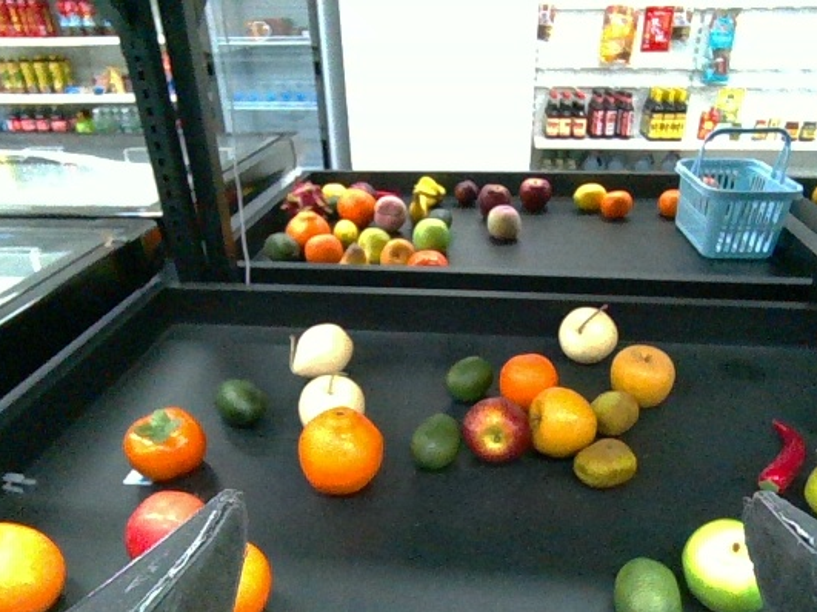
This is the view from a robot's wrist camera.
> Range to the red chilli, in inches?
27.7 inches
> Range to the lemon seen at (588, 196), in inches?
67.2 inches
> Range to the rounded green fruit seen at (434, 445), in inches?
29.0 inches
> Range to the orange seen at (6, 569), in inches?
20.9 inches
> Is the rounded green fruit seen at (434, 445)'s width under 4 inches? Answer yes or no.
yes
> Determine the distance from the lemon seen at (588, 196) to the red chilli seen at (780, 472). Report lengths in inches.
46.4 inches
